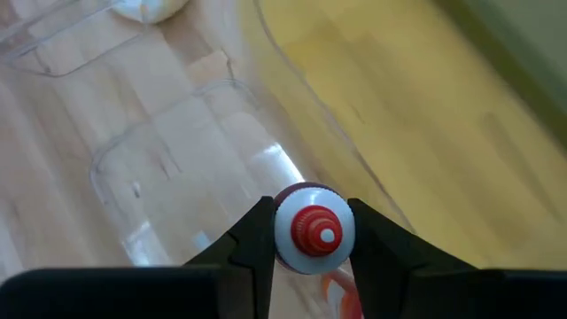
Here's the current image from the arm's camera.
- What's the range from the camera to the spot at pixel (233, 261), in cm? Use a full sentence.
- The spot at pixel (233, 261) sits 6.0 cm from the camera.
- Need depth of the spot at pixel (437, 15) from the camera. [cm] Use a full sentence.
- The camera is separated from the spot at pixel (437, 15) by 26.0 cm.
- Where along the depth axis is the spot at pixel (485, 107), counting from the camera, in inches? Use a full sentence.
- Measured from the camera, the spot at pixel (485, 107) is 9.5 in away.
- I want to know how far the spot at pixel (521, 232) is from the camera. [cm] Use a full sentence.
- From where the picture was taken, the spot at pixel (521, 232) is about 21.9 cm away.
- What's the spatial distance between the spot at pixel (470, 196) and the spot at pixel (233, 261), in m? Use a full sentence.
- The straight-line distance between the spot at pixel (470, 196) and the spot at pixel (233, 261) is 0.228 m.
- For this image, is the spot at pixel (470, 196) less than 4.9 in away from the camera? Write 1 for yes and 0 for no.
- 0
